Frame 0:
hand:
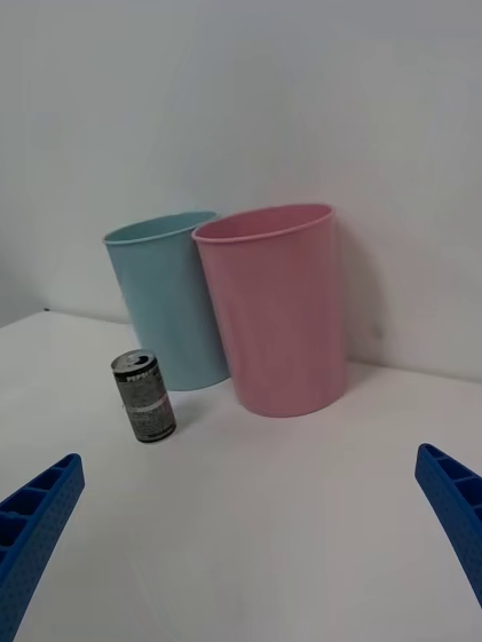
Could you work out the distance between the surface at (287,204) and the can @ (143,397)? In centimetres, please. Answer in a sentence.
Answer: The can @ (143,397) lies at a distance from the surface at (287,204) of about 30.2 centimeters.
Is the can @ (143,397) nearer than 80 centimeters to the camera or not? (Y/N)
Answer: Y
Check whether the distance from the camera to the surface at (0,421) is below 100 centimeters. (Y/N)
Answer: Y
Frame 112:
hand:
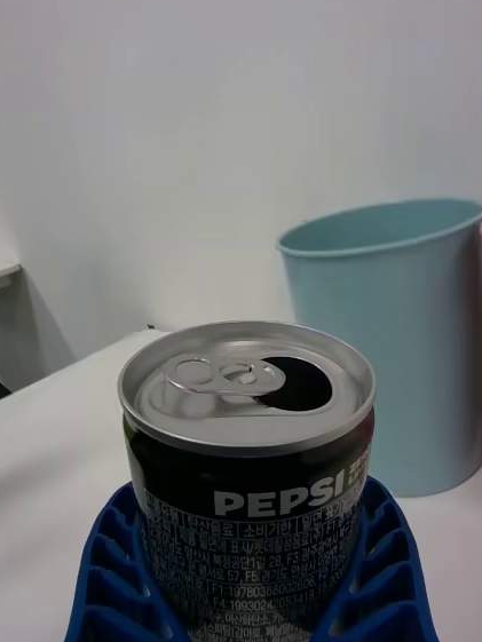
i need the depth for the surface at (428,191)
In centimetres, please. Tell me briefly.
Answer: The surface at (428,191) sits 40.6 centimeters from the camera.
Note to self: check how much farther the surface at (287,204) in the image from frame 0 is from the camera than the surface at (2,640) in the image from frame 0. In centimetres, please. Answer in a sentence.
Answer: The range offset of the surface at (287,204) in the image from frame 0 beyond the surface at (2,640) in the image from frame 0 is 49.5 centimeters.
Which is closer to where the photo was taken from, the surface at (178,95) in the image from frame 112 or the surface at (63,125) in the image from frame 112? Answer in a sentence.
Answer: Looking at the surface at (178,95) in the image from frame 112 and the surface at (63,125) in the image from frame 112, the camera sits closer to the surface at (178,95) in the image from frame 112.
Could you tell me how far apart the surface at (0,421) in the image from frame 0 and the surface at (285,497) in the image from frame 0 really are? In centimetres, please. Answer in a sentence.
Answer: Going straight from the surface at (0,421) in the image from frame 0 to the surface at (285,497) in the image from frame 0 covers 46.0 centimeters.
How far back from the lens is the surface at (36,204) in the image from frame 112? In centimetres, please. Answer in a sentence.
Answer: The distance between the camera and the surface at (36,204) in the image from frame 112 comes out to 114.0 centimeters.
